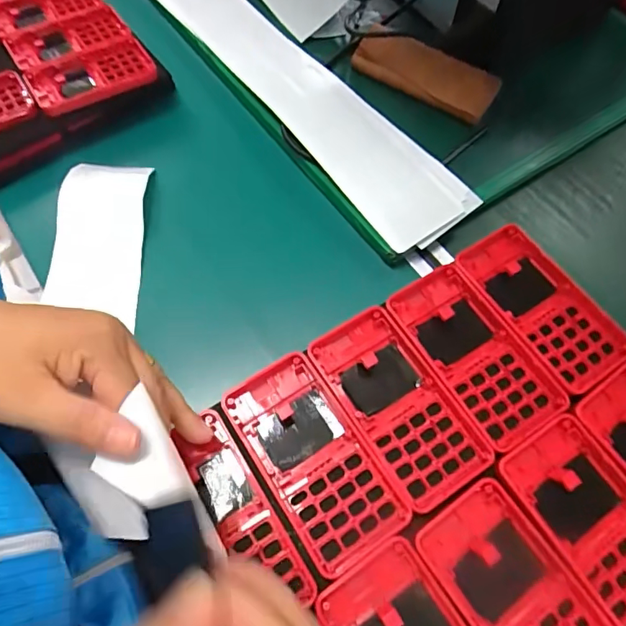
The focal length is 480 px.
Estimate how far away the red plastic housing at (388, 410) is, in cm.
30.9
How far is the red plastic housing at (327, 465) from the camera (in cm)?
29.4
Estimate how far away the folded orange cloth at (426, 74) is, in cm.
53.7
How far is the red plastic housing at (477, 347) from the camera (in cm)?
32.5
